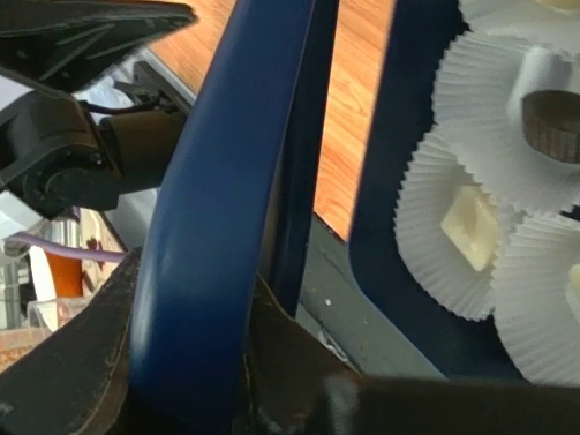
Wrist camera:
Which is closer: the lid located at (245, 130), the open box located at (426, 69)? The lid
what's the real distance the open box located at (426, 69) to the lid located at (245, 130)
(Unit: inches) ~8 inches
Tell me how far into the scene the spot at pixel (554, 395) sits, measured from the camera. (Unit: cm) ~4 centimeters
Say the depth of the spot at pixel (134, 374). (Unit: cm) ~8 centimeters
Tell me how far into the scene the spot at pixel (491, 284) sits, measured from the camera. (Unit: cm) ~32 centimeters
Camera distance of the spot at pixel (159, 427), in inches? ~3 inches
